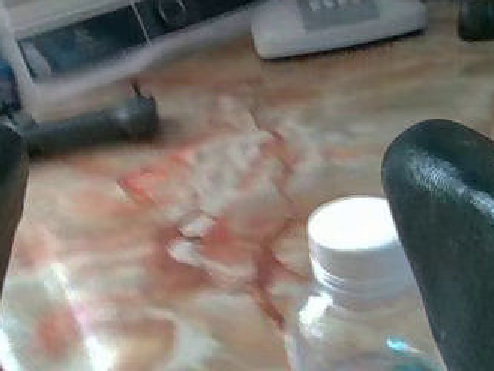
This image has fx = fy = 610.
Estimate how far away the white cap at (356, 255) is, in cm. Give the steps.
Real size ≈ 3.0 cm
Edges: (338, 199), (370, 297)
Size in the image = √((370 − 338)² + (297 − 199)²) = 103 px
Distance = focal length × real size / size in the image = 610 × 3.0 / 103 = 17.8 cm
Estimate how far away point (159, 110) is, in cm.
74.0
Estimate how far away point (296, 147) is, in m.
0.549
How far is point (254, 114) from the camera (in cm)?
65.0
